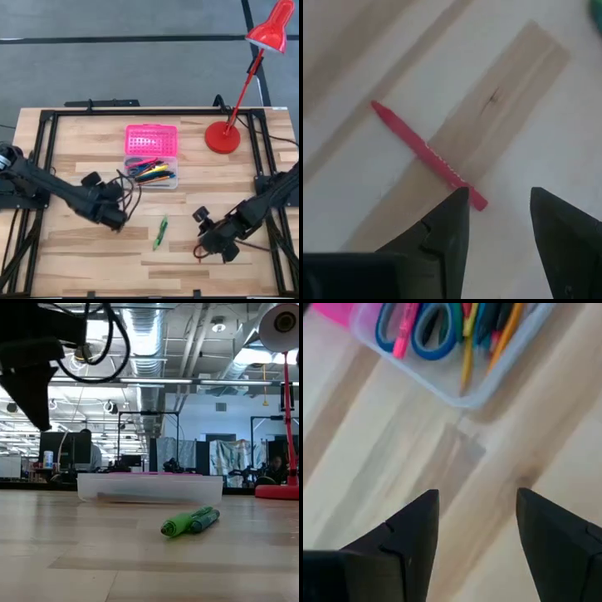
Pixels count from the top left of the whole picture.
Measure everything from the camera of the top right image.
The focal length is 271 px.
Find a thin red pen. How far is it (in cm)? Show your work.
Position in the image: (428, 155)
Opposite edges: (371, 102), (484, 209)
Size in the image = √((484 - 371)² + (209 - 102)²) = 156 px
Actual size ≈ 9.0 cm
Depth = focal length · actual size / size in the image = 271 · 9.0 / 156 = 15.6 cm
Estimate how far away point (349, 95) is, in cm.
15.3
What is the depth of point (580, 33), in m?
0.182
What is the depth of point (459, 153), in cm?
16.2
